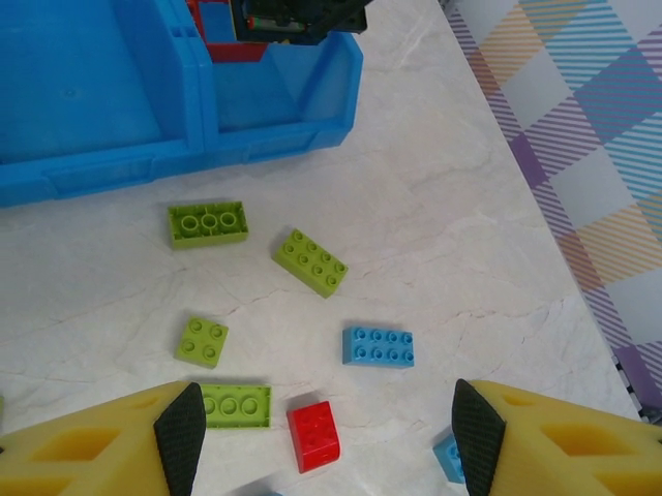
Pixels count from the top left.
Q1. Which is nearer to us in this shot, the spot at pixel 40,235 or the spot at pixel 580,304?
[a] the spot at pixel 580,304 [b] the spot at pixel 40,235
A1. b

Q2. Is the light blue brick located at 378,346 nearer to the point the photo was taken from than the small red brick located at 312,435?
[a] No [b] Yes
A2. a

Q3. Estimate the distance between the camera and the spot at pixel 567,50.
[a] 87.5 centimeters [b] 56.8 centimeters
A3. b

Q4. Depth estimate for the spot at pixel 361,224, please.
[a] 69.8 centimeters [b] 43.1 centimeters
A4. b

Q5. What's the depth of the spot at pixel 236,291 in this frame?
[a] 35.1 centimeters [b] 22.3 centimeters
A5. a

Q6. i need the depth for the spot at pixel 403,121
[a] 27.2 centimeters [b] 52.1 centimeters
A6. b

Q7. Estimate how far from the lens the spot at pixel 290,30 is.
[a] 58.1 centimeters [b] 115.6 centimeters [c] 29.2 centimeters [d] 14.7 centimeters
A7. c

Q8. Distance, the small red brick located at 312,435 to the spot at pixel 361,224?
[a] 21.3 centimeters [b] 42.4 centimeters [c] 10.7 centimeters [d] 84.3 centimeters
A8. a

